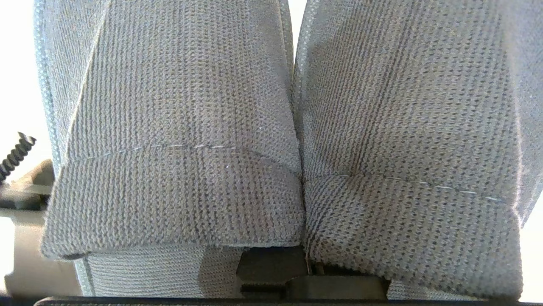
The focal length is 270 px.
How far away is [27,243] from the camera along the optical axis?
0.291 m

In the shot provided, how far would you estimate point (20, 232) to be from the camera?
0.287m

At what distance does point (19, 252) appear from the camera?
0.961 feet
